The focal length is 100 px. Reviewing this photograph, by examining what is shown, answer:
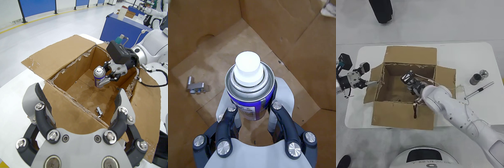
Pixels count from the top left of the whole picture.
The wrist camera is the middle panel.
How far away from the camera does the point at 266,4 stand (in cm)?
13.7

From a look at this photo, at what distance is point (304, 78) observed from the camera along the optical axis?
0.612 feet

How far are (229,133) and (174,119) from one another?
0.131 meters

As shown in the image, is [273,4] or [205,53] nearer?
[273,4]

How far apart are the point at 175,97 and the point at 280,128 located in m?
0.201

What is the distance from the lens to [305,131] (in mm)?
69

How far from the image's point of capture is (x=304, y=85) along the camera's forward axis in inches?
7.90

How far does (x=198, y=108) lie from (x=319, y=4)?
0.261m

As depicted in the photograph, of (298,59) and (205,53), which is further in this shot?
(205,53)

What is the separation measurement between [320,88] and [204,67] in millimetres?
242

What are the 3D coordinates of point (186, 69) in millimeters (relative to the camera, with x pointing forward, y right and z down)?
(228, -145, -31)

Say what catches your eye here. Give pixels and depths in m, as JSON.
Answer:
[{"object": "spray can", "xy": [249, 84], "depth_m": 0.066}]

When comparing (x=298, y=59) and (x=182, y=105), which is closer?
(x=298, y=59)

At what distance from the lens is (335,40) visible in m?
0.086

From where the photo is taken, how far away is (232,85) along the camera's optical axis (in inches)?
2.92

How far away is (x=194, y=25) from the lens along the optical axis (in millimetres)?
177

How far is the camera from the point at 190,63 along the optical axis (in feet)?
0.752

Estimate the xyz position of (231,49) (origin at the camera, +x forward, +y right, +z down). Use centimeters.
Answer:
(23.0, -4.8, -8.0)
